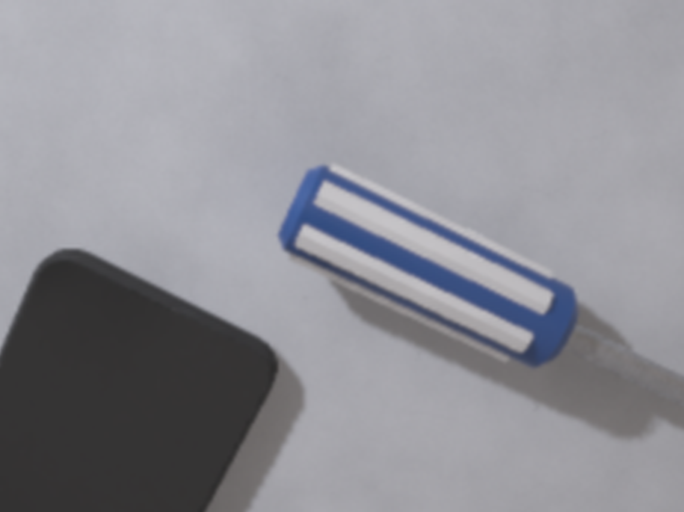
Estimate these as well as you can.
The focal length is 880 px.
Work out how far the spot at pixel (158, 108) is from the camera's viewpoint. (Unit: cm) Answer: I'd estimate 23.6 cm.
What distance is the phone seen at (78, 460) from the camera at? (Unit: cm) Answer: Estimated at 25.2 cm.
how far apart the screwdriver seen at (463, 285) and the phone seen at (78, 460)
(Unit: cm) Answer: roughly 12.2 cm
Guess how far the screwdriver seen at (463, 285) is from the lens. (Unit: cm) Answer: Roughly 21.8 cm from the viewpoint.
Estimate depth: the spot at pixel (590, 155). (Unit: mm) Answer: I'd estimate 234 mm.
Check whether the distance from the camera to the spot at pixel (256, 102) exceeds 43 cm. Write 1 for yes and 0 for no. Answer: 0
